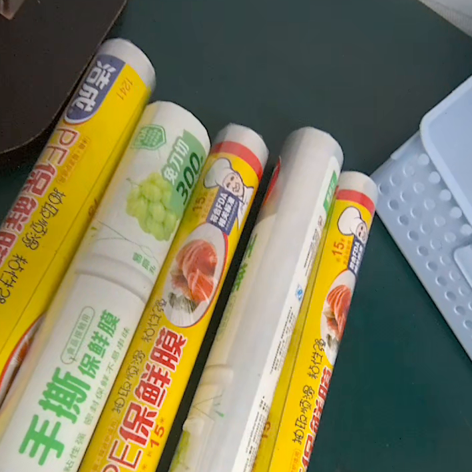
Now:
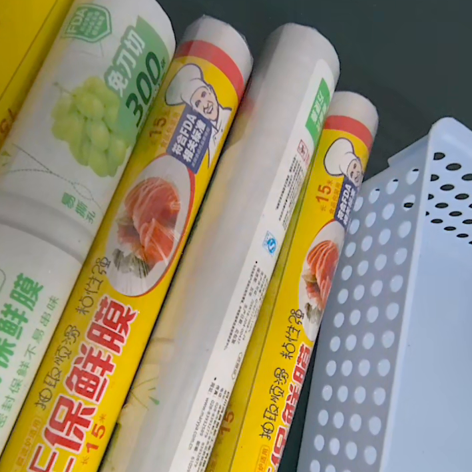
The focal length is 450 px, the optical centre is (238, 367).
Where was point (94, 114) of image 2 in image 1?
[154, 198]
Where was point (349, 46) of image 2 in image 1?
[349, 140]
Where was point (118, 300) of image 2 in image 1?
[172, 330]
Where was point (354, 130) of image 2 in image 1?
[359, 200]
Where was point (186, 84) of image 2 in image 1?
[219, 172]
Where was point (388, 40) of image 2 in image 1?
[380, 126]
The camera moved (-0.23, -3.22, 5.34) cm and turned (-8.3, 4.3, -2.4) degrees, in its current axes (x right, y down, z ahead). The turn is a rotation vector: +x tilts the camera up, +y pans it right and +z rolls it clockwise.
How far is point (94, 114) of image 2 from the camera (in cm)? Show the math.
In image 1: (154, 198)
Lens distortion: small, but non-square pixels can throw off triangulation
Depth by eye ≈ 19.1 cm
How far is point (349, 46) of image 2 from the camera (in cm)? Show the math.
In image 1: (349, 140)
Lens distortion: small, but non-square pixels can throw off triangulation
Depth by eye ≈ 32.3 cm
